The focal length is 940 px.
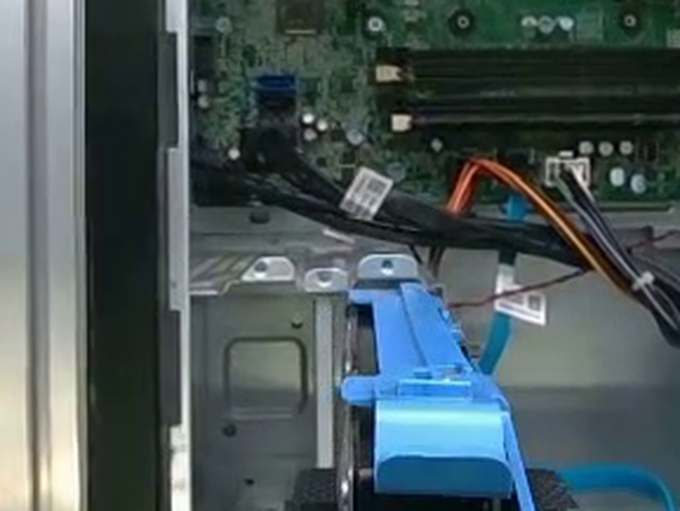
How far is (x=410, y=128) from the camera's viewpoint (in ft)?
1.286

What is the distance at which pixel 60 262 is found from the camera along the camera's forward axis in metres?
0.427

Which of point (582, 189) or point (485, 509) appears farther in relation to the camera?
point (582, 189)

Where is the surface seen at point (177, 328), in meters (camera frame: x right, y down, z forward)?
(-0.044, 0.019, 0.259)

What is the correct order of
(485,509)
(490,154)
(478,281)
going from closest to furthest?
(485,509) < (478,281) < (490,154)

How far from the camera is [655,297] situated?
353 millimetres

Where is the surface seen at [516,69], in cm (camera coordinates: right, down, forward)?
(7.7, -8.1, 39.9)

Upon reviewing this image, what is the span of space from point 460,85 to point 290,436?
0.173m

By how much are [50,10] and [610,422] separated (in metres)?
0.319

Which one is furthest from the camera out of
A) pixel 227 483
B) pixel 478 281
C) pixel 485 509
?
pixel 227 483

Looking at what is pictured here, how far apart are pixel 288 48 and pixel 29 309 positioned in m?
0.166

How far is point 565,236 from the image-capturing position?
35.9cm

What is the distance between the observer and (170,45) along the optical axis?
0.252 m

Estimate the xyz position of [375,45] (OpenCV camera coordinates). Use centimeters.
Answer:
(1.6, -9.2, 40.2)

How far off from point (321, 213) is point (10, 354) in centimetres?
17.2

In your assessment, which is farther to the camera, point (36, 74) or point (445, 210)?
point (36, 74)

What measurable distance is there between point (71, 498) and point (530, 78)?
277 mm

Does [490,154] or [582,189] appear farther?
[490,154]

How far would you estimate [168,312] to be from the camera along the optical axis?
0.257 meters

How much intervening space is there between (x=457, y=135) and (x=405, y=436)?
285mm

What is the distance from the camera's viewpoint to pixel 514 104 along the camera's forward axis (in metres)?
0.397

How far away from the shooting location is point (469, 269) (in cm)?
37.1

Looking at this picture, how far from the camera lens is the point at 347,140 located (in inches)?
15.89
